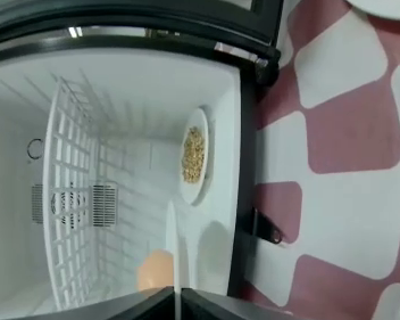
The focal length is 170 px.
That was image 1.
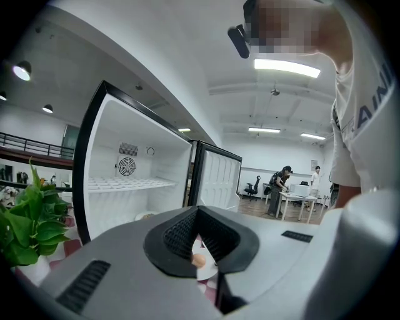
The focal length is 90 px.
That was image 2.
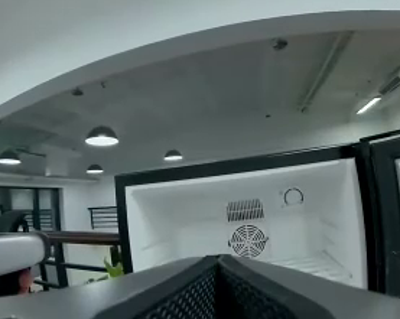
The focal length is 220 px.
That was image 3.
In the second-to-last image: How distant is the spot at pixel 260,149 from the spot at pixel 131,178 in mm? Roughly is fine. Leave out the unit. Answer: 4748
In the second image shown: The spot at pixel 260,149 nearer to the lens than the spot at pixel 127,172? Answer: No.
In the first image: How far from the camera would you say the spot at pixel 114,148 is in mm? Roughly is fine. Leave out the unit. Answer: 347
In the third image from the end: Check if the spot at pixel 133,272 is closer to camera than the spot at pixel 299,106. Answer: No.
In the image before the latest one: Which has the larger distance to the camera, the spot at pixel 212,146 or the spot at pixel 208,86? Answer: spot at pixel 208,86
